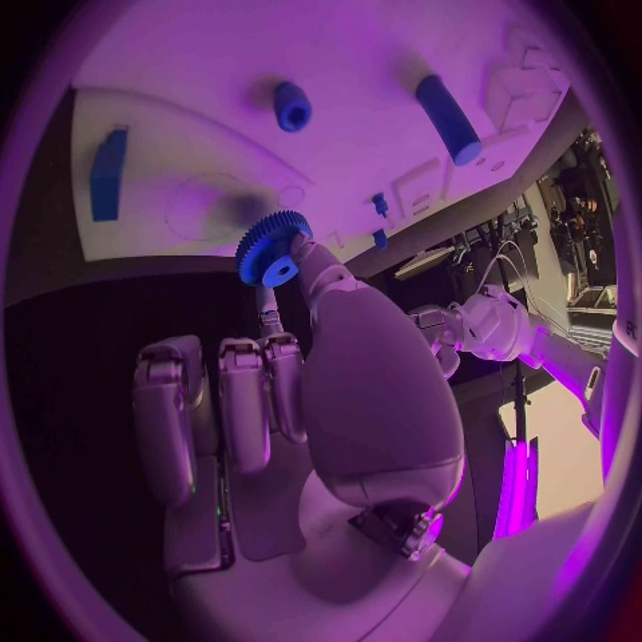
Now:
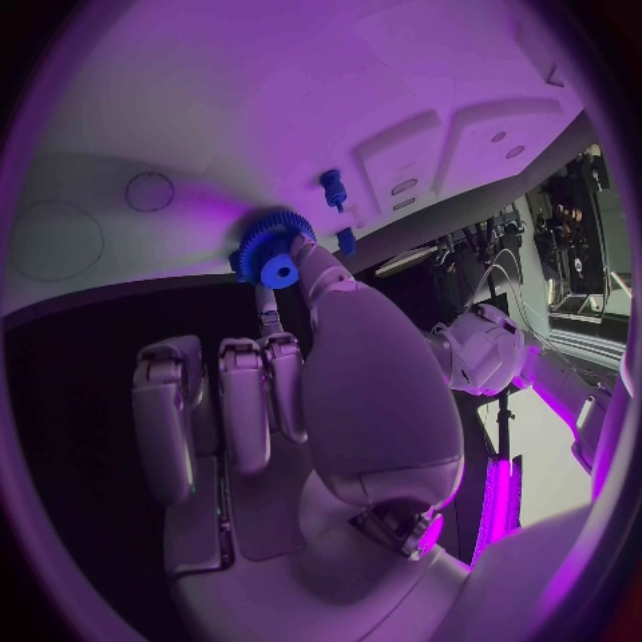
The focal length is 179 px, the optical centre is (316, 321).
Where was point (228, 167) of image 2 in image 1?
[331, 190]
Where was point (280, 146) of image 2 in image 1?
[358, 181]
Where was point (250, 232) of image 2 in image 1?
moved
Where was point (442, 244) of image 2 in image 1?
[458, 243]
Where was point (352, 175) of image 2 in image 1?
[390, 195]
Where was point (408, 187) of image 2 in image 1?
[423, 200]
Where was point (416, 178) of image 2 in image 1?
[428, 194]
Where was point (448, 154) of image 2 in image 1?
[448, 177]
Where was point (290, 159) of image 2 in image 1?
[361, 188]
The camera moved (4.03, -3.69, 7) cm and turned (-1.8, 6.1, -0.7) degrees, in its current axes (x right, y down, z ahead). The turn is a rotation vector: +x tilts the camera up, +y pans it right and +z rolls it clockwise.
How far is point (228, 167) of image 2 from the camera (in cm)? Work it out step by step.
In image 1: (331, 190)
Lens distortion: too large to triangulate
Depth by eye ≈ 6.6 cm
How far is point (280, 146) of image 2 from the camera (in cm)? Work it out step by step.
In image 1: (358, 181)
Lens distortion: too large to triangulate
Depth by eye ≈ 6.8 cm
